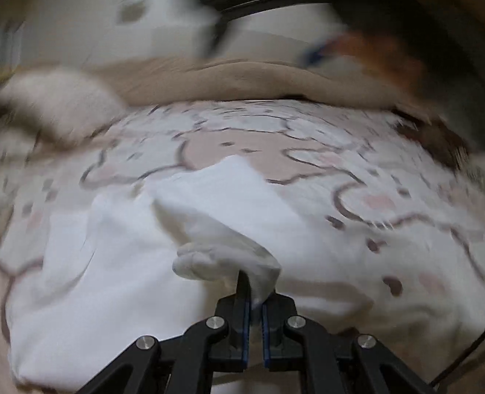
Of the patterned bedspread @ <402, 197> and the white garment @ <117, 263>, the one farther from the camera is the patterned bedspread.
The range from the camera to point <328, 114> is 0.89 meters.
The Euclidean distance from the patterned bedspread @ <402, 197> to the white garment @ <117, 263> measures 0.41 meters.
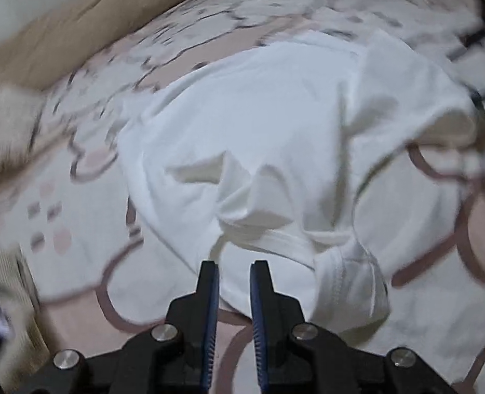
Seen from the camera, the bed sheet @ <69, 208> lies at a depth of 0.37 meters.
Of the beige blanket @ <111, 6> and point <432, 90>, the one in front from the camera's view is point <432, 90>.
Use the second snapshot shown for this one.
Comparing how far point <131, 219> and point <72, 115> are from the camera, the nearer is point <131, 219>.
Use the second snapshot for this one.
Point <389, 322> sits 0.17 meters from the camera.
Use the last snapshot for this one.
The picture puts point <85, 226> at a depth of 0.34 meters.
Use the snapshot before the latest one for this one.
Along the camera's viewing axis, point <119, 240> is 0.19 meters out.
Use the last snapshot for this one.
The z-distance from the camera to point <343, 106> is 0.27 meters.
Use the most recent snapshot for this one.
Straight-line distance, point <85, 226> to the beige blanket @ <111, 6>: 0.85 meters.
